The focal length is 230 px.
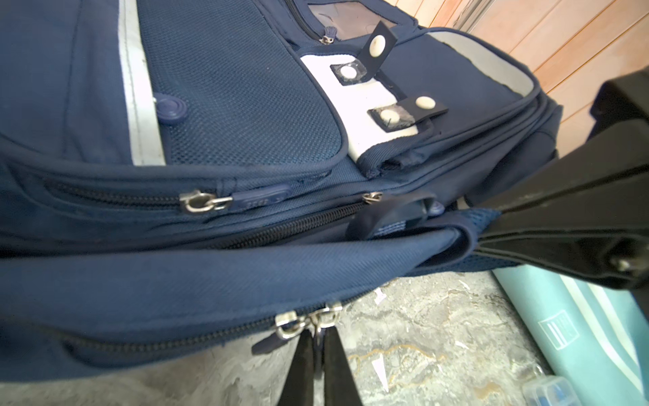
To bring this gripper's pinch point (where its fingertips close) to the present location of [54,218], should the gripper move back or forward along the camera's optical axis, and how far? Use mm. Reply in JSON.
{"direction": "back", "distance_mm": 19}

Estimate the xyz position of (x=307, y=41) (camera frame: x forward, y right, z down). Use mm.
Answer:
(202, -10, -139)

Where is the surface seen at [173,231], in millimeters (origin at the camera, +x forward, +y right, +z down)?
(90, -57, 8)

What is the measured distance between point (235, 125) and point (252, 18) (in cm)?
11.2

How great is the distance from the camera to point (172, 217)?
0.285 ft

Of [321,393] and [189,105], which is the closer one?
[189,105]

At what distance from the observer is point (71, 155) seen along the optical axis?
0.077m

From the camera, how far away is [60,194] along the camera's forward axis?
0.072 metres

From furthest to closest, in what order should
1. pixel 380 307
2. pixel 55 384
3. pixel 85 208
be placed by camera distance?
pixel 380 307, pixel 55 384, pixel 85 208

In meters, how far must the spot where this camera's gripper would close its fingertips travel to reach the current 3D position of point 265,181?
0.066

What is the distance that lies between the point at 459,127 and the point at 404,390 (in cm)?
17.3

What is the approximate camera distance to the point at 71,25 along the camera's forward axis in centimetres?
10.4

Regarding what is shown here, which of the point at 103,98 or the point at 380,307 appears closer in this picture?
the point at 103,98

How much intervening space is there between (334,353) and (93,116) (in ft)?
0.389

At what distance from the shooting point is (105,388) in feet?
0.354

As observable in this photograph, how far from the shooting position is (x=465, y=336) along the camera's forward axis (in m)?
0.196

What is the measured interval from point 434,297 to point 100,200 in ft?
0.758

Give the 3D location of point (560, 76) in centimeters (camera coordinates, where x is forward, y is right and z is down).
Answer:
(48.5, 51.8, -26.4)

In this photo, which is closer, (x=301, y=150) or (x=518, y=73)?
(x=301, y=150)

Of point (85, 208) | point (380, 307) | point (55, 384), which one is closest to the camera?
point (85, 208)

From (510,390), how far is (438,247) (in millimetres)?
191

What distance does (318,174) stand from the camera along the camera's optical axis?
113 mm

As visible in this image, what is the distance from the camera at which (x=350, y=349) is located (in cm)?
15.6

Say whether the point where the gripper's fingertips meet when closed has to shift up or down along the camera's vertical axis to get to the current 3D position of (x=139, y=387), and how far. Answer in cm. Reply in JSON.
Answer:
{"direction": "down", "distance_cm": 3.2}

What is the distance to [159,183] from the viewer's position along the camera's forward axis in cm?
8.0

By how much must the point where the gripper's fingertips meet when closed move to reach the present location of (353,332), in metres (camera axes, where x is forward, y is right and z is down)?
(0.068, 0.026, 0.032)

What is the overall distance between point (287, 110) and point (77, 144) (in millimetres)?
87
